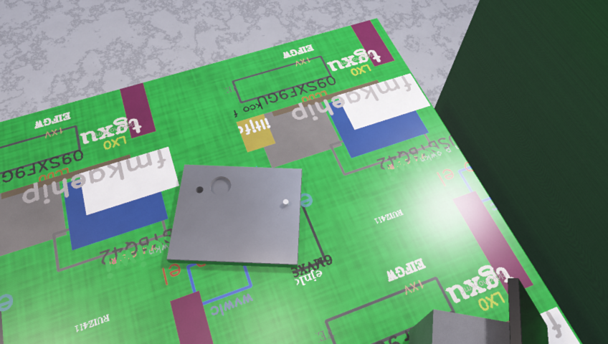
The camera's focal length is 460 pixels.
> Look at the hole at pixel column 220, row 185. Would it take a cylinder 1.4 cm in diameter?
Yes.
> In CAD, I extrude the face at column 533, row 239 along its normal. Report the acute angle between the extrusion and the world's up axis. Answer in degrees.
90
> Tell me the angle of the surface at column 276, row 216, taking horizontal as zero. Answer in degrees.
0
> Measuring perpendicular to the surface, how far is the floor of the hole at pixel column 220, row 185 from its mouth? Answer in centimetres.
0.5
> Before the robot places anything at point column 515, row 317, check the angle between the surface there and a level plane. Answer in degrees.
32
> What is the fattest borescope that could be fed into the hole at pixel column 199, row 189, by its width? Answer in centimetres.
0.9
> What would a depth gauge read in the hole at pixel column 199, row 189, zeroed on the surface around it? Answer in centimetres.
1.0
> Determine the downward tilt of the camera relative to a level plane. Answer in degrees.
61
